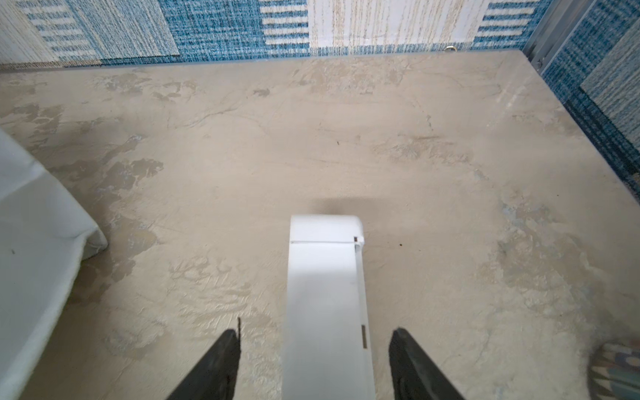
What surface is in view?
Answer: A beige, marble-patterned tabletop.
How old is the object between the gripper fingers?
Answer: Can't tell from the photo.
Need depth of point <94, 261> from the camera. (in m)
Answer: 0.219
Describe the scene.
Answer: A long white box-like object sits between two dark gripper fingers over a beige, mottled surface. Part of a white item shows at the left edge, and something with a striped pattern is at the lower right. Blue and white patterned fabric or carpet is visible beyond the surface.
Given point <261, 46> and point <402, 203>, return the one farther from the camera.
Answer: point <261, 46>
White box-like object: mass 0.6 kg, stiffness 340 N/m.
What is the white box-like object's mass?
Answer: Its mass is given as 0.6 kg.
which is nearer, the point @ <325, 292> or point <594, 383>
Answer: point @ <325, 292>
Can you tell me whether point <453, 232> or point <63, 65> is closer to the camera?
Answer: point <453, 232>
